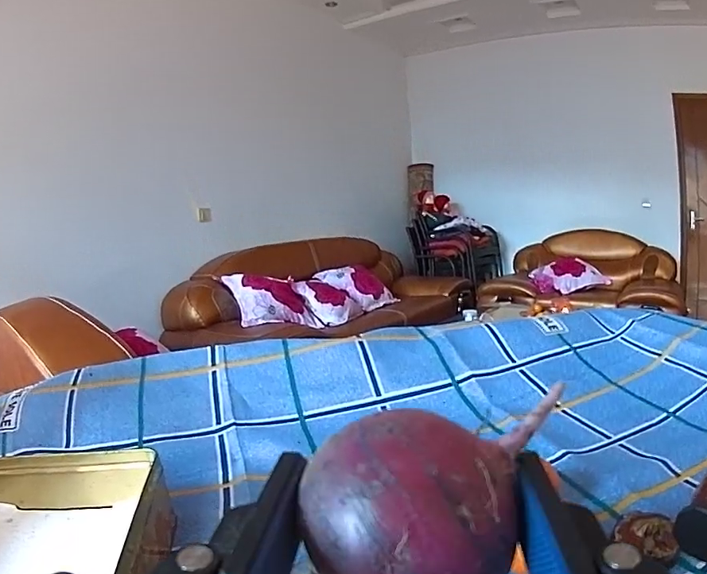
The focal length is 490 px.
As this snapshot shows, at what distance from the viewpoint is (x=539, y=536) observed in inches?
3.18

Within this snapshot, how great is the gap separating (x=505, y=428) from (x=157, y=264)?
2.681 meters

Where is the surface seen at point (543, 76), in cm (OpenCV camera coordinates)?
(169.8, -201.1, 399.1)

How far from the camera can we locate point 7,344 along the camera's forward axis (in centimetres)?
118.7

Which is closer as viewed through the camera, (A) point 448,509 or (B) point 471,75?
(A) point 448,509

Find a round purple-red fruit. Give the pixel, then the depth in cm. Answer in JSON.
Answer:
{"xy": [411, 529], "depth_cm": 8.0}

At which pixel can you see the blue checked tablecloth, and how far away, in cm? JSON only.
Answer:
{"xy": [343, 402], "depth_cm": 45.2}

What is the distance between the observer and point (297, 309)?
262.0 centimetres

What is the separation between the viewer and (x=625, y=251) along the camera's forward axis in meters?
3.413

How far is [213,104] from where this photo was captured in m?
2.992

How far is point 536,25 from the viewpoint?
3.807 meters

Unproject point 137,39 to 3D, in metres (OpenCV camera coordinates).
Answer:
(-1.342, -1.527, 2.483)

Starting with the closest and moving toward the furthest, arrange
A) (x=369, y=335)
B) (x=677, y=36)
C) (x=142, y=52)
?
(x=369, y=335)
(x=142, y=52)
(x=677, y=36)

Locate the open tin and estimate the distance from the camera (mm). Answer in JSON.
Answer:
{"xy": [49, 486], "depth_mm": 291}

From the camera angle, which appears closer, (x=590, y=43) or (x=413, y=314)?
(x=413, y=314)

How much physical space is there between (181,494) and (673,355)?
0.507 m

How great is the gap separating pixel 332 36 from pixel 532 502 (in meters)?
4.399

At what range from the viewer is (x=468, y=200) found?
4.576 meters

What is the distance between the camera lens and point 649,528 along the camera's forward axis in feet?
0.649

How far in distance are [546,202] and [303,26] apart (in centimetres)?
262.1
